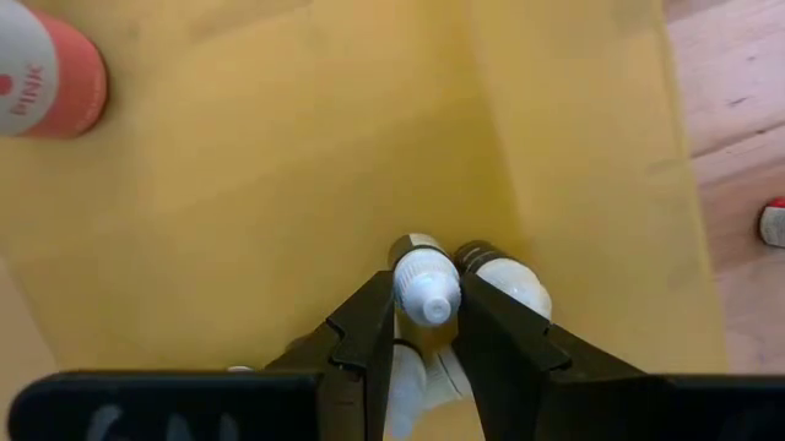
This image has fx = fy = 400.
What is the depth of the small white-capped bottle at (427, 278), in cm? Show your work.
Physical size ≈ 1.6 cm
Opposite edges: (394, 284), (458, 274)
Size in pixels = √((458 − 394)² + (284 − 274)²) = 65 px
Depth = focal length × physical size / size in pixels = 400 × 1.6 / 65 = 9.8 cm
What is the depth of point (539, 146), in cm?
13.3
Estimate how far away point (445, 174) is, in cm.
13.2
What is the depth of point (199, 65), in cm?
12.2
